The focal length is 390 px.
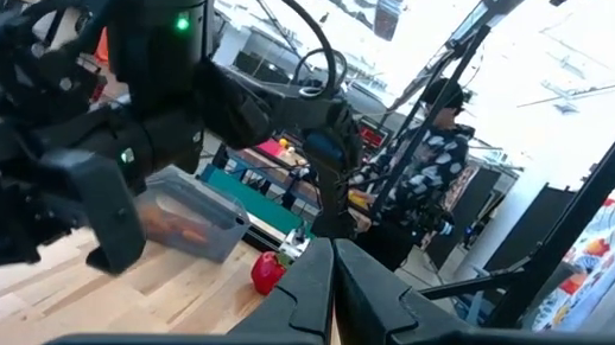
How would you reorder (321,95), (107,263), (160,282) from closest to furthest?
(107,263), (321,95), (160,282)

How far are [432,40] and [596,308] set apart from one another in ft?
10.784

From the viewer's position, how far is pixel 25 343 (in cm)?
32.0

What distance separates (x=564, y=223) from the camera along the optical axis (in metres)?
0.700

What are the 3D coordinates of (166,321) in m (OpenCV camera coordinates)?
(-0.166, 0.177, 0.441)

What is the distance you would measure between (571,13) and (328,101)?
4.126 m

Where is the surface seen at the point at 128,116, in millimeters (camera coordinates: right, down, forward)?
(-111, -34, 237)

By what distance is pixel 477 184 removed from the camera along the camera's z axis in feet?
16.433

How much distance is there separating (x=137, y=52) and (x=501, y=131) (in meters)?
5.239

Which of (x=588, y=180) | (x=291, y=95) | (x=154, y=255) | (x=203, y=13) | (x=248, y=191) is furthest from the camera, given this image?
(x=248, y=191)

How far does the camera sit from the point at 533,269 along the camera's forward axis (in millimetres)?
716

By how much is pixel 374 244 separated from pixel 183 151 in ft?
5.915

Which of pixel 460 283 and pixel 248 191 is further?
pixel 248 191

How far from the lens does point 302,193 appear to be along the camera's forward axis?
183.0 centimetres

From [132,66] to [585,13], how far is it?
14.105 feet

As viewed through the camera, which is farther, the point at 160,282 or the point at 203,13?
the point at 160,282

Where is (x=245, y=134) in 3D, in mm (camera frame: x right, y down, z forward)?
(-48, -29, 299)

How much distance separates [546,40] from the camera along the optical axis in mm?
3962

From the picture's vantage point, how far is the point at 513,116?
15.567ft

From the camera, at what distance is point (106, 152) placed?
22.0cm

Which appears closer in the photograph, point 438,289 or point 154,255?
point 154,255

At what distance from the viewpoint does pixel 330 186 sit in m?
0.607

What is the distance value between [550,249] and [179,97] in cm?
72.4
